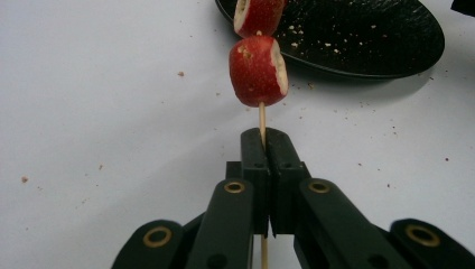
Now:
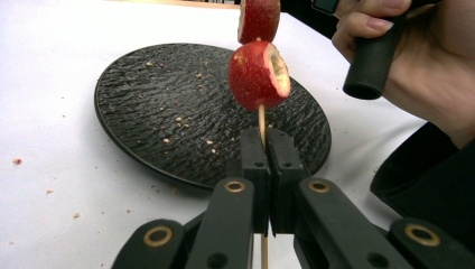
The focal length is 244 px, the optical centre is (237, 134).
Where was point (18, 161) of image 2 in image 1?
[181, 74]
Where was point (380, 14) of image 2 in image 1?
out of view
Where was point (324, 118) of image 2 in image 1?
[427, 11]
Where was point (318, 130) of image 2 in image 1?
[425, 24]
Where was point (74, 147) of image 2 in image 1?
[214, 60]
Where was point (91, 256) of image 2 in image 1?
hidden
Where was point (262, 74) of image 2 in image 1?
moved
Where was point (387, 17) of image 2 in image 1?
out of view
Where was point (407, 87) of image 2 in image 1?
out of view
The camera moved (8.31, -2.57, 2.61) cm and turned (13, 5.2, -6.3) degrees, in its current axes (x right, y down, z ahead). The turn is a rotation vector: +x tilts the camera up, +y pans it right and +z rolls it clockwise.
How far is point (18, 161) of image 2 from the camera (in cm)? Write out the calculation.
Match in image 1: (181, 74)
Lens distortion: small
With the camera's turn undone = (181, 74) rotated by (-13, -5.2, 6.3) degrees = (163, 123)
Disparity in x = 163 - 18 = 145 px
Pixels from centre = 163 - 237 = -74 px
Depth = (focal length × move right - pixels from centre × move ahead) / disparity = (244 × 8.31 - (-74) × 2.61) / 145 = (2027.64 - (-193.14)) / 145 = 2220.78 / 145 = 15.3 cm
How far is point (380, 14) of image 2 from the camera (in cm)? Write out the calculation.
Match in image 1: out of view, so can't triangulate
Depth by eye ≈ 14.8 cm
